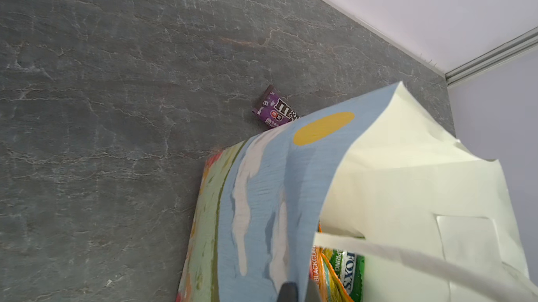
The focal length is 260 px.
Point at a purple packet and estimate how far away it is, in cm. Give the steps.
Pixel: (271, 109)
Edge pixels: (260, 120), (284, 100)
Apparent size = √((284 − 260)² + (120 − 100)²) = 31 px
Real size ≈ 4.7 cm
Distance = focal length × real size / apparent size = 260 × 4.7 / 31 = 39.4 cm
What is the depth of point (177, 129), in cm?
32.8
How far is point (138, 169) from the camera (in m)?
0.294
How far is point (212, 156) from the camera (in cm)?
33.1
